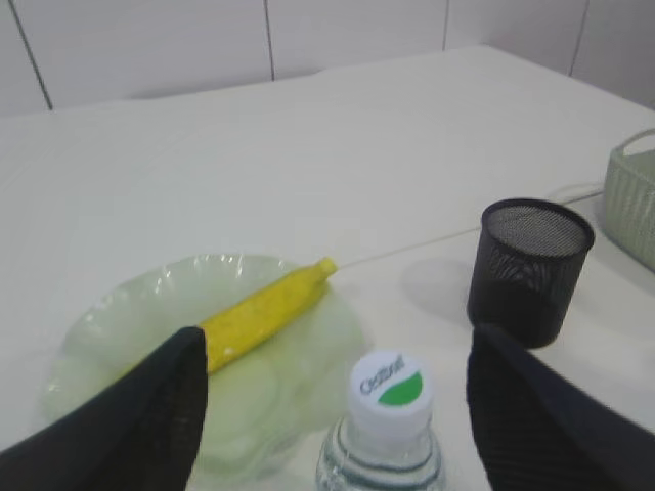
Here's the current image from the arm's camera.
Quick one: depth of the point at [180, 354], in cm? Roughly 10.1 centimeters
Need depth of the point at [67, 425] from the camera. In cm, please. Roughly 7.8 centimeters
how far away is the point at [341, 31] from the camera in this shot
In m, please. Roughly 0.985 meters
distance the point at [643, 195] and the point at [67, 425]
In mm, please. Roughly 522 millimeters
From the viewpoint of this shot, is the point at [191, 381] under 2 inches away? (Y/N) N
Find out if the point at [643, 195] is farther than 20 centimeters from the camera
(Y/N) Y
